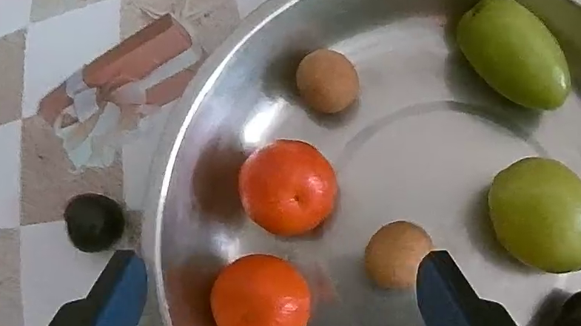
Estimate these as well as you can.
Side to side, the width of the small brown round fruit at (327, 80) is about 1.0 inches.
